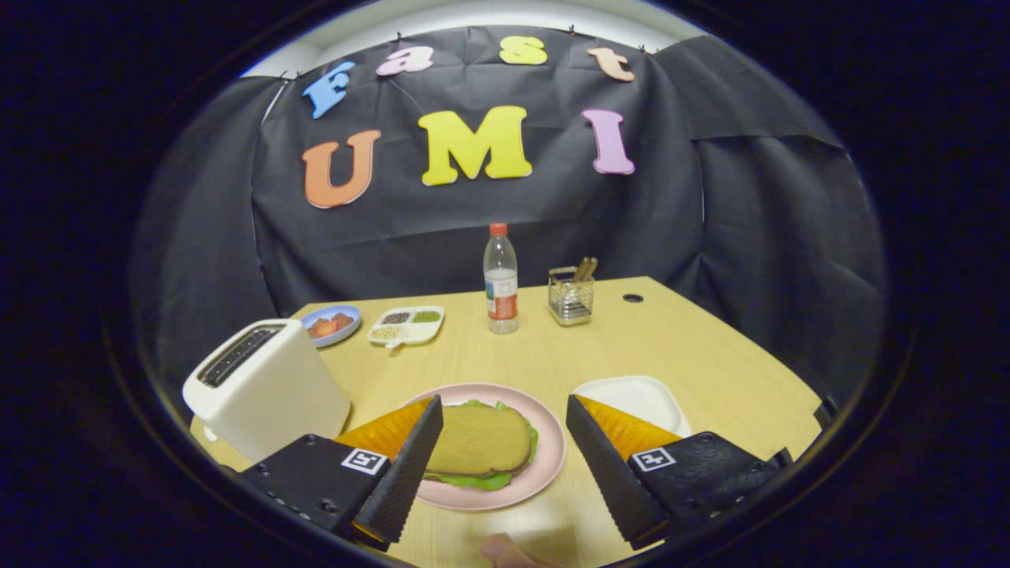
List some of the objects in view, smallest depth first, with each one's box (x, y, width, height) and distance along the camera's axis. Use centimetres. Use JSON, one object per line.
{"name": "sandwich", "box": [425, 400, 113, 91], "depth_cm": 19.3}
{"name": "plastic bottle", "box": [483, 222, 35, 112], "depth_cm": 45.1}
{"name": "white divided tray", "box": [368, 306, 77, 43], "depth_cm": 47.0}
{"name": "metal wire basket", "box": [548, 266, 46, 60], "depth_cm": 50.8}
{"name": "yellow foam letter", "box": [418, 106, 114, 80], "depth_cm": 68.5}

